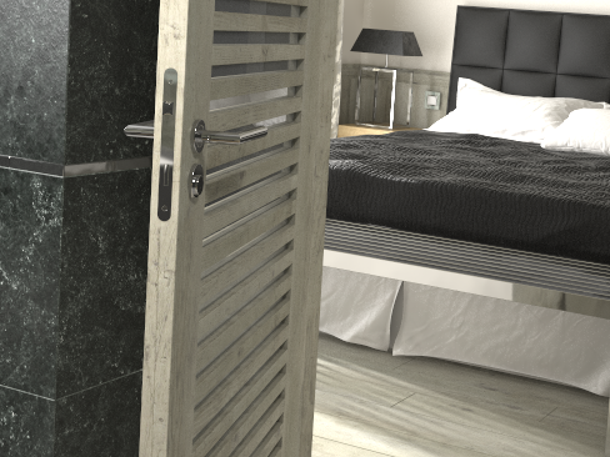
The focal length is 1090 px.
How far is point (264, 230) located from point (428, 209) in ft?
7.59

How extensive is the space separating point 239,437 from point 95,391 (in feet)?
1.49

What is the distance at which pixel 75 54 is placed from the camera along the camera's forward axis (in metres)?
2.56

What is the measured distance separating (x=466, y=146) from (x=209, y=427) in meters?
4.15

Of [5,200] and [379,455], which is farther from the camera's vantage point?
[379,455]

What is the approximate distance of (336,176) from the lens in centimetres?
502

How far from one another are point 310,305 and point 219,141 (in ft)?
3.91

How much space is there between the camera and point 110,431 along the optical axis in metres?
2.87

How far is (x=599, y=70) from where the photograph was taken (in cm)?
705

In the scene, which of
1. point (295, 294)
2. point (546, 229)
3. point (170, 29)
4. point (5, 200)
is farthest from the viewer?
point (546, 229)

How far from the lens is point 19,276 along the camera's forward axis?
2710mm

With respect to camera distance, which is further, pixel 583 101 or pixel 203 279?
pixel 583 101

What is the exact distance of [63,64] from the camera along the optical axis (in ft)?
8.38

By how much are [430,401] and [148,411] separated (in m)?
2.41

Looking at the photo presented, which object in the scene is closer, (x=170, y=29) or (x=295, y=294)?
(x=170, y=29)

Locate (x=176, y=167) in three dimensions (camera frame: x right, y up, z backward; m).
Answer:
(-0.22, 0.11, -1.97)

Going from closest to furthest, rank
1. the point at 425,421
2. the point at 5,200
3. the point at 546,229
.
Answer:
the point at 5,200
the point at 425,421
the point at 546,229

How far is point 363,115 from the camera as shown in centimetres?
826

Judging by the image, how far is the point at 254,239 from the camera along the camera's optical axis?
101 inches

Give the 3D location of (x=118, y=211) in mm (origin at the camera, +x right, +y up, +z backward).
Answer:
(-447, 45, -2761)

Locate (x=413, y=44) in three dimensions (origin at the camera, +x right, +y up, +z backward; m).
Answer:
(0.76, 1.30, -7.62)

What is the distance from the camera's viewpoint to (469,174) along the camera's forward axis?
5100 millimetres

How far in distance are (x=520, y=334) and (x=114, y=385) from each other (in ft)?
7.14
